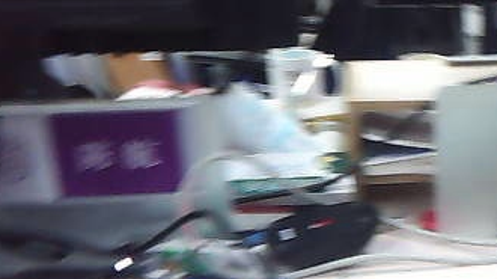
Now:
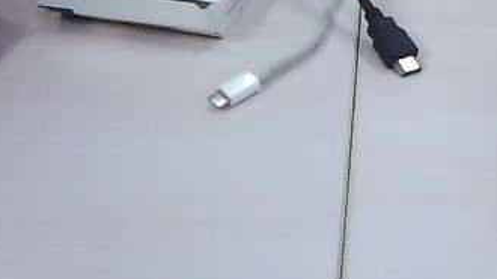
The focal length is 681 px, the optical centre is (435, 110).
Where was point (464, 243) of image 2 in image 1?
out of view
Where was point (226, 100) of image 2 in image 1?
out of view
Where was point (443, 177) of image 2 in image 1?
out of view
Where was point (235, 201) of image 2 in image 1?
out of view
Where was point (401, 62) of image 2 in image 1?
out of view
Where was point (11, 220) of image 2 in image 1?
out of view
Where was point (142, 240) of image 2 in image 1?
out of view
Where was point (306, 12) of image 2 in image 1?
out of view
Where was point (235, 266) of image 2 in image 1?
out of view
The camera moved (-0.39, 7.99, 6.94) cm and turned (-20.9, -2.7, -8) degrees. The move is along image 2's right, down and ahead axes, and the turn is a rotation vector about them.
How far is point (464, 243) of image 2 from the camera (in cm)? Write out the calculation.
In image 1: out of view, so can't triangulate
Depth ≈ 28.5 cm
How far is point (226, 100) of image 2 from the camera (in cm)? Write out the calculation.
In image 1: out of view, so can't triangulate
Depth ≈ 34.3 cm
